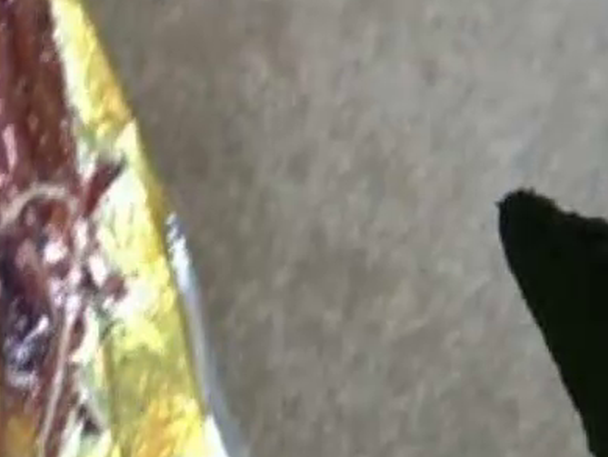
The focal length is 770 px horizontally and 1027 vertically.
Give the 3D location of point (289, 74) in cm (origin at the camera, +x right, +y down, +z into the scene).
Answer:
(-0.5, -3.1, 20.4)

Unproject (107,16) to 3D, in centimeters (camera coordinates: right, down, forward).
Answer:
(-4.5, -3.7, 16.8)

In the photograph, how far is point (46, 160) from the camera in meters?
0.14

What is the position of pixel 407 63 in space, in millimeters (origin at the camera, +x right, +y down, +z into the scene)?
(29, -37, 235)

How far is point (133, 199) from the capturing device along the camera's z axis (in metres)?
0.15

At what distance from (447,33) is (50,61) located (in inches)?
5.54

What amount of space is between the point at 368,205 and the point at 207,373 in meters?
0.07

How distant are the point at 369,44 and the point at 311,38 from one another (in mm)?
22

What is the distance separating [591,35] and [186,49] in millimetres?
177

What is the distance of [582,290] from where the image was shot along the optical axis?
118mm

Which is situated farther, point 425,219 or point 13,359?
point 425,219

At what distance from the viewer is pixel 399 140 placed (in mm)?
229

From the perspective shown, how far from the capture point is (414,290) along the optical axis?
228 mm

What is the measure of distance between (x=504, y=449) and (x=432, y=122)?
3.04 inches

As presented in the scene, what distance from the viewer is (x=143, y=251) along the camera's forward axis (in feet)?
0.50

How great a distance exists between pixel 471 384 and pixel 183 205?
0.10 metres

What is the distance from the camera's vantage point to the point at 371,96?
0.22m

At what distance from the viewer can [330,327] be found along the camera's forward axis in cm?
20.6

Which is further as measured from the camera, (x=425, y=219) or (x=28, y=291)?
(x=425, y=219)

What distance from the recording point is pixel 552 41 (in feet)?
0.93
